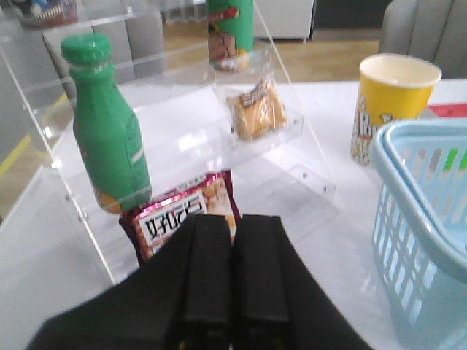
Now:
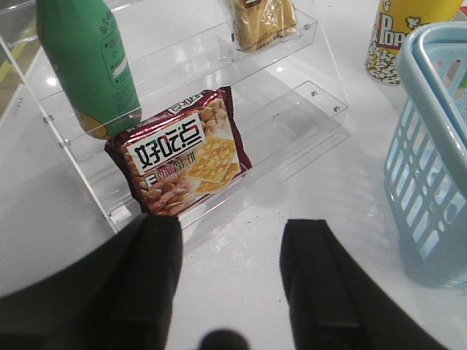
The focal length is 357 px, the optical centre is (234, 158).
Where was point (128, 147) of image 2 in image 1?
[139, 221]
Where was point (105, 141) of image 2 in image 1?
[118, 215]
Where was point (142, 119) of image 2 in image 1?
[152, 196]
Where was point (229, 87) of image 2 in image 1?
[229, 170]
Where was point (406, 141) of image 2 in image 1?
[386, 216]
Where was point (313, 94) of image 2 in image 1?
[304, 176]
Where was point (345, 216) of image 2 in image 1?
[338, 289]
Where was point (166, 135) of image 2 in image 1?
[173, 210]
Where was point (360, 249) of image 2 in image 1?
[354, 320]
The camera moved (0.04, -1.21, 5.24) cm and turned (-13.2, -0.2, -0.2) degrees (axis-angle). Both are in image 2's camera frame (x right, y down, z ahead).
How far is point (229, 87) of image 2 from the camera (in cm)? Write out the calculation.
Same point in image 1: (229, 170)
Lens distortion: small
Without the rotation = (229, 170) rotated by (13.2, 0.2, 0.2) degrees = (230, 87)
Disparity in x = 230 − 229 = 1 px, too small to triangulate
Depth ≈ 39.4 cm
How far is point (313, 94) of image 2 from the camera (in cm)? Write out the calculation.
Same point in image 1: (304, 176)
Lens distortion: small
Without the rotation = (304, 176) rotated by (13.2, 0.2, 0.2) degrees = (306, 93)
Disparity in x = 306 − 313 = -7 px, too small to triangulate
Depth ≈ 57.0 cm
